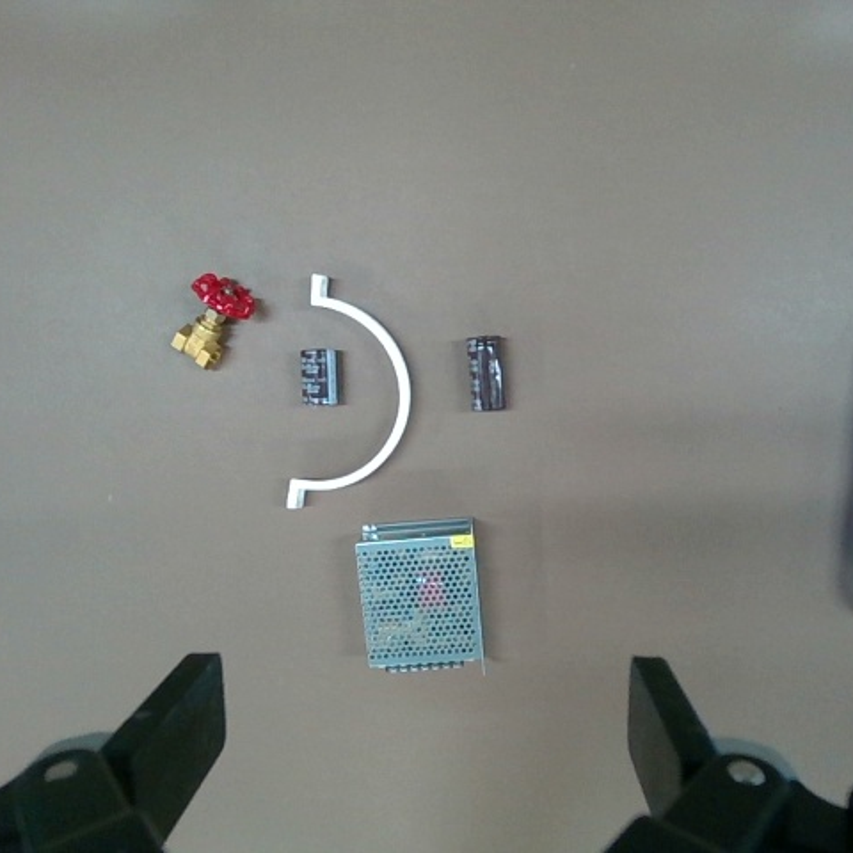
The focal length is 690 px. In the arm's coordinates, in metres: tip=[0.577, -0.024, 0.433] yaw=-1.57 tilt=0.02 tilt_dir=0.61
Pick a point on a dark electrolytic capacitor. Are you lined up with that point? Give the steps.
Dark electrolytic capacitor: at (486, 350)
Spot straight below the gripper: (464, 469)
Offset right in the picture ≈ 0.019 m
Offset up in the picture ≈ 0.102 m
Picture right, in the arm's axes = (cos(yaw), sin(yaw)) = (cos(-1.57), sin(-1.57)) = (0.001, -1.000)
Picture up, in the arm's axes = (-sin(yaw), cos(yaw)) = (1.000, 0.001)
Move = offset right · picture right + offset up · picture up = 0.019 · (0.001, -1.000) + 0.102 · (1.000, 0.001) = (0.102, -0.019) m
Target = tip + move = (0.577, -0.024) + (0.102, -0.019) = (0.679, -0.043) m
Distance to move = √(0.102² + (-0.019)²) = 0.104 m
Lined up (within 0.02 m)? 0.104 ≥ 0.02, so no
